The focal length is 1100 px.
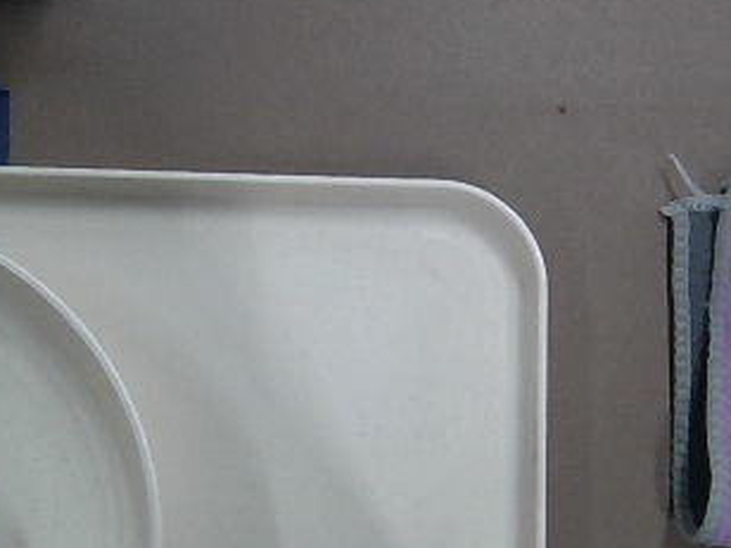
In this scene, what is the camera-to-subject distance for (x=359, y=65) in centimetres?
37.1

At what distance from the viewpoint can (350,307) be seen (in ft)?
1.171

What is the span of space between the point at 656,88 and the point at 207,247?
15.9 centimetres

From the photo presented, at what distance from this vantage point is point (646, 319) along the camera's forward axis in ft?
1.199

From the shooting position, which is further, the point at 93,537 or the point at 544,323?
the point at 544,323

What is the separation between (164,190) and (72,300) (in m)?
0.046

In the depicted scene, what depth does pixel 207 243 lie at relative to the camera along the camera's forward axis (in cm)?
35.6

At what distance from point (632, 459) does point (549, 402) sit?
0.108ft

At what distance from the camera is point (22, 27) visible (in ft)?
1.193

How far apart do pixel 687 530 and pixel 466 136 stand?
0.147 metres

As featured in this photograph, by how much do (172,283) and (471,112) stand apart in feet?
0.374

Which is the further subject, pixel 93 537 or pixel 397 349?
pixel 397 349

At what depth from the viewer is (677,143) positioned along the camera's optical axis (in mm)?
376

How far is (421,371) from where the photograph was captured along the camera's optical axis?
1.166 ft

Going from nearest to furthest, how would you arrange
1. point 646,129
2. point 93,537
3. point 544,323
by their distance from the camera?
point 93,537
point 544,323
point 646,129

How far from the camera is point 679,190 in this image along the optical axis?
373 mm

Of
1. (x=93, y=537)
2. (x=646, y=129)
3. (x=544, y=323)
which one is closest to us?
(x=93, y=537)

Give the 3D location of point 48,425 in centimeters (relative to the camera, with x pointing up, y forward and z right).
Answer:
(-4.7, 33.4, -9.8)

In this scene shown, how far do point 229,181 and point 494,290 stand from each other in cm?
9.3

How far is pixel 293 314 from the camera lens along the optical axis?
1.165 feet

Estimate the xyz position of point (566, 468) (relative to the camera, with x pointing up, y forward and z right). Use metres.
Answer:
(-0.063, 0.355, 0.065)

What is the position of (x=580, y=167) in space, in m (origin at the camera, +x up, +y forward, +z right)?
(0.035, 0.372, 0.071)

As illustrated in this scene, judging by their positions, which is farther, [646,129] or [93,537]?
[646,129]
